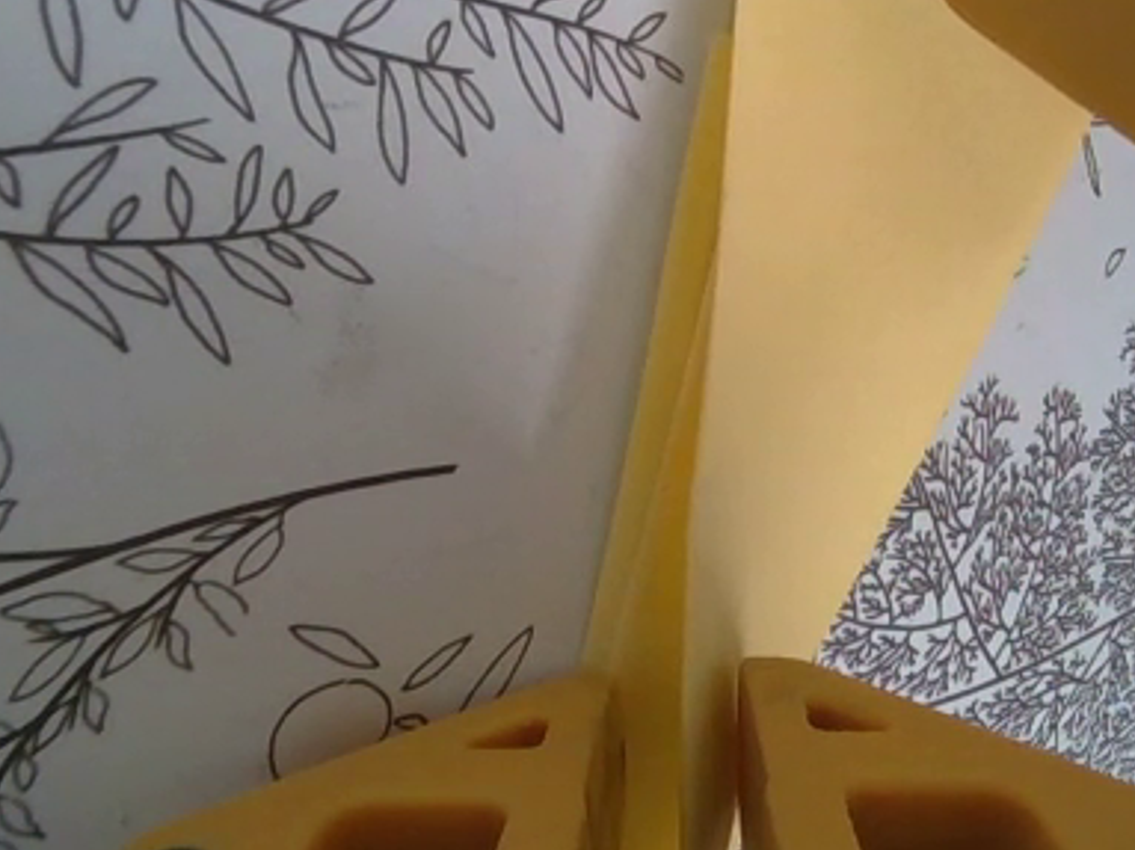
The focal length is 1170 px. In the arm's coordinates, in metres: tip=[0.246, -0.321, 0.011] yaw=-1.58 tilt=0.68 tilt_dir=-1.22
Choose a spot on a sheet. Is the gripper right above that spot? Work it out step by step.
Sheet: pixel (857, 262)
Spot straight below the gripper: (674, 722)
Gap right in the image ~ 0.022 m
Gap up in the image ~ 0.034 m
Image right, in the arm's axes = (cos(yaw), sin(yaw)) = (cos(-1.58), sin(-1.58)) = (-0.009, -1.000)
Image up, in the arm's axes = (-sin(yaw), cos(yaw)) = (1.000, -0.009)
Move = gap right * image right + gap up * image up = 0.022 * (-0.009, -1.000) + 0.034 * (1.000, -0.009) = (0.034, -0.022) m
Goal = tip + move = (0.246, -0.321) + (0.034, -0.022) = (0.280, -0.343) m
Distance to move = sqrt(0.034**2 + (-0.022)**2) = 0.040 m
Lined up (within 0.02 m)? 0.040 >= 0.02, so no
